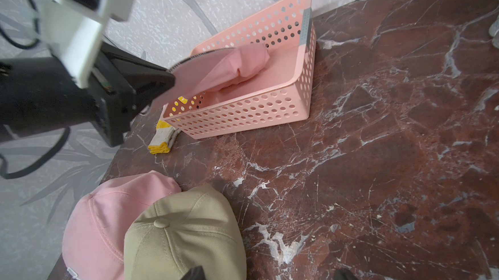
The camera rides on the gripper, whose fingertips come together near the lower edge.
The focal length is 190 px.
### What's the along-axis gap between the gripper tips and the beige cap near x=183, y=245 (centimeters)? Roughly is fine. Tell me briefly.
About 9 cm along the axis.

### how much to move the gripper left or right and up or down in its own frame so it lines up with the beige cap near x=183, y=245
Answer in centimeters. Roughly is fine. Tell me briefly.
The gripper should go 9 cm left and 8 cm down.

